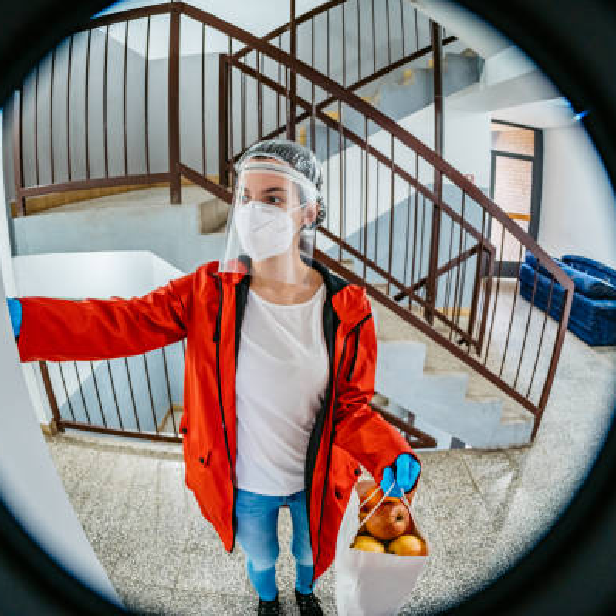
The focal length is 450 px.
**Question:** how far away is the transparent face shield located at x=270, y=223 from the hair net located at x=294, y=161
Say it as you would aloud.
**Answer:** Fifteen centimetres

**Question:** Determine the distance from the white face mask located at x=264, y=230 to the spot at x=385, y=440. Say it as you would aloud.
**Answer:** Forty-five centimetres

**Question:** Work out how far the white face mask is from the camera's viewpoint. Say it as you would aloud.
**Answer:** Eighty-eight centimetres

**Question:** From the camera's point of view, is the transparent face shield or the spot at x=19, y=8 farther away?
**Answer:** The transparent face shield

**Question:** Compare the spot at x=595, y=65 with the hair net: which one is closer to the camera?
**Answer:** The spot at x=595, y=65

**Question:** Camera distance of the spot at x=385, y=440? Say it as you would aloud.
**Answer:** Eighty-three centimetres

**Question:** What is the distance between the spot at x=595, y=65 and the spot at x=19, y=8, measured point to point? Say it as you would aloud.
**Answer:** Forty-five centimetres

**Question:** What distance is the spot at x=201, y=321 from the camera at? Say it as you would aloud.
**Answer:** Eighty-eight centimetres

